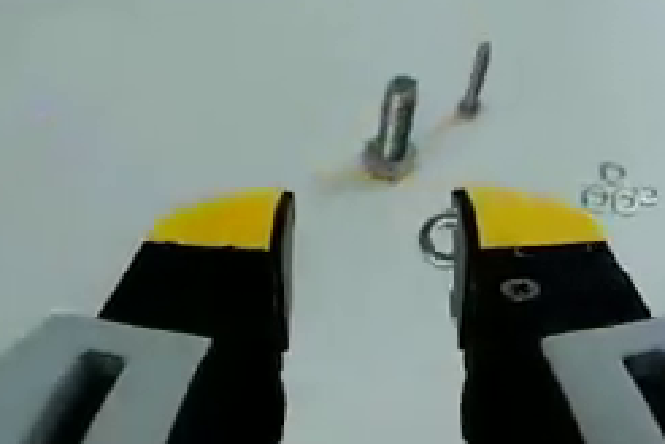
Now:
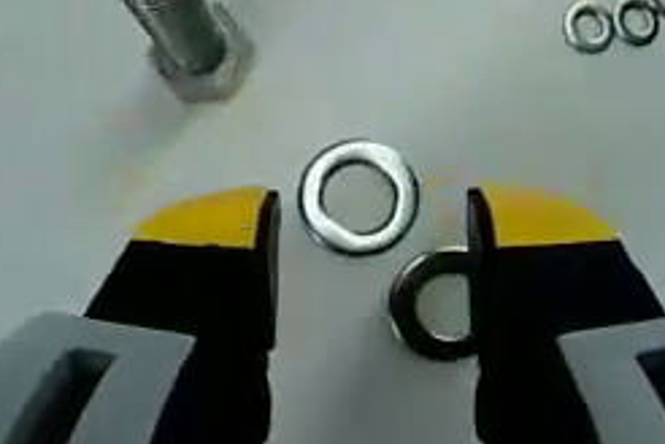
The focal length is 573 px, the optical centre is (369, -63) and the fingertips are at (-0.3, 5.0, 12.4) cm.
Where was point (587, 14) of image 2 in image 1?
[598, 194]
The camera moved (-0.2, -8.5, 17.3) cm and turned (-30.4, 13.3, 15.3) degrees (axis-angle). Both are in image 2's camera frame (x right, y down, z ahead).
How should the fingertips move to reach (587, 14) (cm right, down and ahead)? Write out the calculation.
In image 1: (598, 194)
Lens distortion: too large to triangulate
Depth ~ 19.5 cm
Right of the camera ~ 7.9 cm
Down from the camera ~ 2.8 cm
From the fingertips = (right, down, depth) - fingertips = (7.9, 2.8, 19.5) - (-0.3, 5.0, 12.4) = (8.2, -2.2, 7.1) cm
Between the fingers? no
